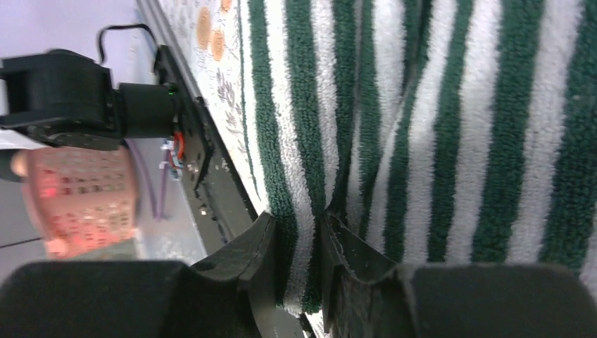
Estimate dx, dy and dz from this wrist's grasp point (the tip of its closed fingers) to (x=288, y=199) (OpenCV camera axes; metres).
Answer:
(-0.004, -0.007, -0.029)

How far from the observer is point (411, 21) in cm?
10.4

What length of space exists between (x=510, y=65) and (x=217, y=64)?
0.842ft

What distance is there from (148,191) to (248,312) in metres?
0.57

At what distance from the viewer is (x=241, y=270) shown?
70 millimetres

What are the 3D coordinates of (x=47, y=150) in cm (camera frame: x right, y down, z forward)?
(-49.0, -4.3, 58.3)

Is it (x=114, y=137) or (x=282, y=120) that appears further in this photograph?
(x=114, y=137)

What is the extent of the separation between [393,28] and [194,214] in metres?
0.32

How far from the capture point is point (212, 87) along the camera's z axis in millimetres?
302

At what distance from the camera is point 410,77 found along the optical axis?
109 millimetres

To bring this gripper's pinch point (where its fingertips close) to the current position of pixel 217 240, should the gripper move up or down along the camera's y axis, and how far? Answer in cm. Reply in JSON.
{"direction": "down", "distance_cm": 5.3}

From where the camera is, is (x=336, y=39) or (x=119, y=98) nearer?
(x=336, y=39)

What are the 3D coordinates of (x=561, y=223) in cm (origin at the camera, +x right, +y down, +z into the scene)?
(6.9, 1.3, 8.0)

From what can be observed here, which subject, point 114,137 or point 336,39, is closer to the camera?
point 336,39

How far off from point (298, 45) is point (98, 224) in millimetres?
707

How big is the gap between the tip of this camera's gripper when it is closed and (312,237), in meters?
0.03

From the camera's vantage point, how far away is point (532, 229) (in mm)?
84

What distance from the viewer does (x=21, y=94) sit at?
26.1cm

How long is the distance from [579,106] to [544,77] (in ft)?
0.04

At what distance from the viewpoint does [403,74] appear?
109 millimetres

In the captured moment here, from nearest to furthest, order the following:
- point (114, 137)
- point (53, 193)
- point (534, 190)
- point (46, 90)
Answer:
point (534, 190) → point (46, 90) → point (114, 137) → point (53, 193)

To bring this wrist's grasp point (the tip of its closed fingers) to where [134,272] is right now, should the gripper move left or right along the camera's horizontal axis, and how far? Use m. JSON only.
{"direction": "left", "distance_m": 0.017}

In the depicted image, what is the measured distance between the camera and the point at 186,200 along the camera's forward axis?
39.1 centimetres

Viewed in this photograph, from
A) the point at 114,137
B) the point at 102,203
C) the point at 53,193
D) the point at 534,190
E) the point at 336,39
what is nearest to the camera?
the point at 534,190

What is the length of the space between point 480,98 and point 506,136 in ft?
0.04

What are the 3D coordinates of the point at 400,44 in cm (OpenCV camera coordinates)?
(3.5, -4.5, 10.6)

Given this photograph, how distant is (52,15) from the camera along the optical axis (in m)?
0.49
